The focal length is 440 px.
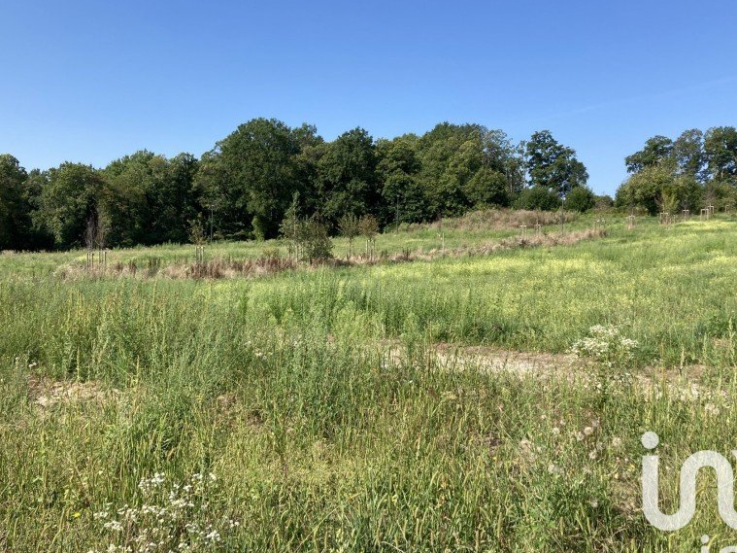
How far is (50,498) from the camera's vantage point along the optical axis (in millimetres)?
2687

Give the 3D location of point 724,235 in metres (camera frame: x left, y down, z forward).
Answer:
(-18.20, -2.09, 22.52)

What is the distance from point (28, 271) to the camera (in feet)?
65.4

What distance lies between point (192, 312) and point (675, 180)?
61.7m

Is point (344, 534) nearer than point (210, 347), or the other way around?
point (344, 534)

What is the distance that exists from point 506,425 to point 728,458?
5.07 feet

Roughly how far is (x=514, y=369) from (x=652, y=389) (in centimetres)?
196

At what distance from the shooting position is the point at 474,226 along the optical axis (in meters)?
44.7

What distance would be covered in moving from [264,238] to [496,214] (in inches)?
1146

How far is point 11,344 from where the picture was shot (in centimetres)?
595

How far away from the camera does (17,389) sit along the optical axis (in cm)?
428

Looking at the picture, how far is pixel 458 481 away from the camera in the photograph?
2.88 meters

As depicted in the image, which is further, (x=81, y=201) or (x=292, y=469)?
(x=81, y=201)

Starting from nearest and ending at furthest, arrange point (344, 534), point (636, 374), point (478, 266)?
point (344, 534) < point (636, 374) < point (478, 266)

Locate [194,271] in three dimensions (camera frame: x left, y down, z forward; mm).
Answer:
(7081, -209, 18117)

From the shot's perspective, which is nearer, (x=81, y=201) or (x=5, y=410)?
(x=5, y=410)

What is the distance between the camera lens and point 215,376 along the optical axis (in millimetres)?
4559

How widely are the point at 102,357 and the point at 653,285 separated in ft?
39.8

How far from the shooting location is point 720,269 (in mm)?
13463

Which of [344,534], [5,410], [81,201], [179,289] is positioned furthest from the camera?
[81,201]

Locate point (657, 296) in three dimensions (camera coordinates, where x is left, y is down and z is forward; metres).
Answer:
(-6.34, 0.44, 9.69)

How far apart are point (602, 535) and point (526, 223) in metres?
45.4

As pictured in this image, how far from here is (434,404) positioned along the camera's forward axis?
4.16 m
